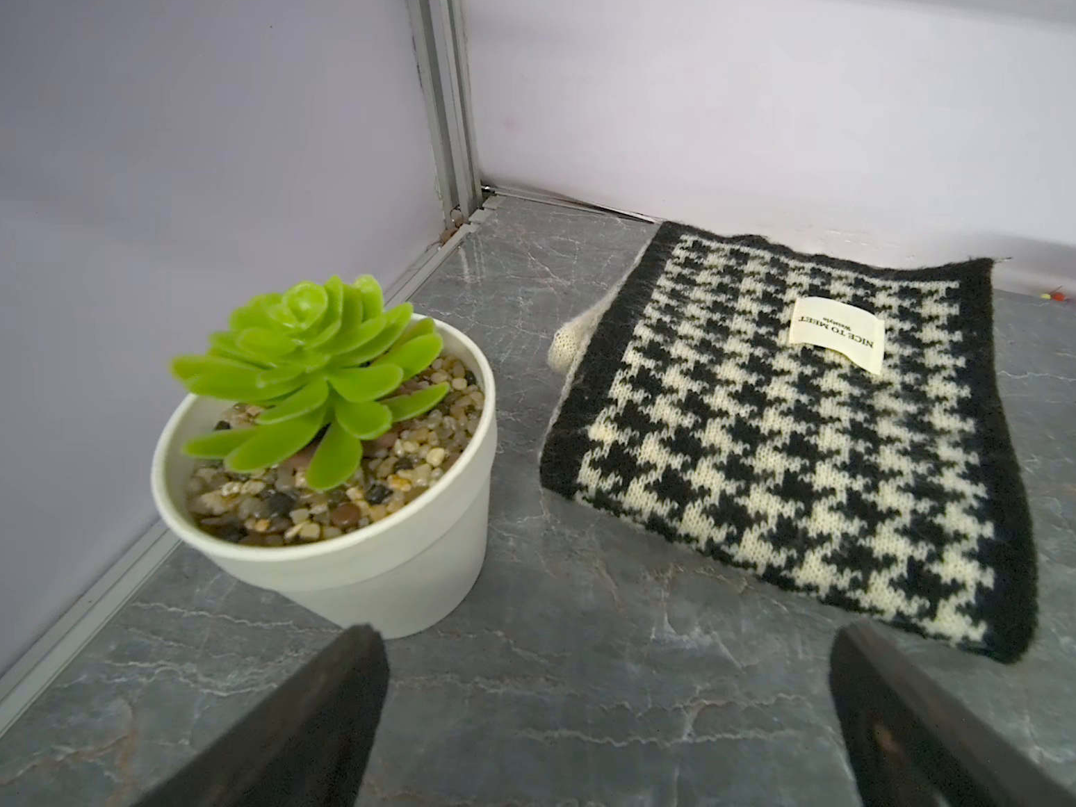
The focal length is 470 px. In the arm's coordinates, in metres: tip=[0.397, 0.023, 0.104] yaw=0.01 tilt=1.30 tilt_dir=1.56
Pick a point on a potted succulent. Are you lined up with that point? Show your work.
Potted succulent: at (331, 479)
Where the gripper would land if lowered vertically: (580, 760)
Gap right in the image ≈ -0.072 m
Gap up in the image ≈ 0.041 m
Image right, in the arm's axes = (cos(yaw), sin(yaw)) = (cos(0.01), sin(0.01)) = (1.000, 0.010)
Image up, in the arm's axes = (-sin(yaw), cos(yaw)) = (-0.010, 1.000)
Move = gap right × image right + gap up × image up = -0.072 × (1.000, 0.010) + 0.041 × (-0.010, 1.000) = (-0.072, 0.040) m
Target = tip + move = (0.397, 0.023) + (-0.072, 0.040) = (0.325, 0.063) m
Length of the move = √((-0.072)² + 0.040²) = 0.082 m
Lined up (within 0.02 m)? 0.082 ≥ 0.02, so no
